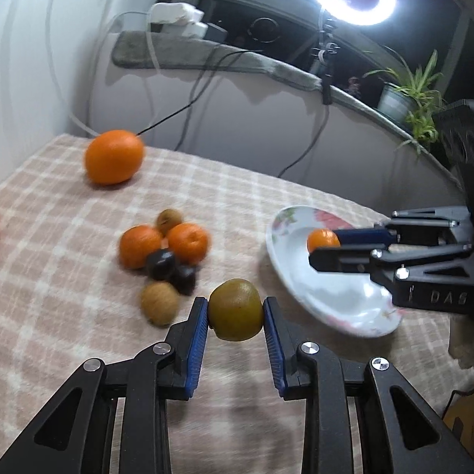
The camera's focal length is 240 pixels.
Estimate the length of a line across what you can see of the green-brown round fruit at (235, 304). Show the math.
Physical span ~ 3.4 cm
Edge pixels: (235, 278), (235, 341)
Apparent span = 341 - 278 = 63 px
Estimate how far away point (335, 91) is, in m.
0.40
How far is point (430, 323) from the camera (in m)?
0.25
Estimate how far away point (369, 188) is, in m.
0.59
